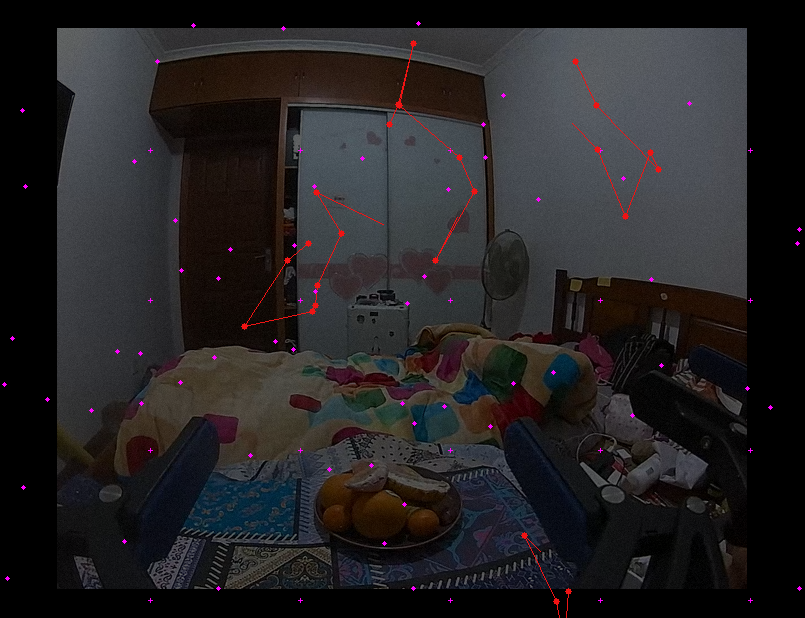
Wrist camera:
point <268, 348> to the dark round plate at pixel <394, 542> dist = 258 cm
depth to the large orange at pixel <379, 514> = 33 cm
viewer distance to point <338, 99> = 207 cm
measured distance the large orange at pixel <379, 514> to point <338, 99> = 245 cm
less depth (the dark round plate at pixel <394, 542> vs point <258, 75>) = the dark round plate at pixel <394, 542>
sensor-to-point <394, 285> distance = 237 cm
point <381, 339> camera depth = 199 cm
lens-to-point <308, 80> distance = 199 cm
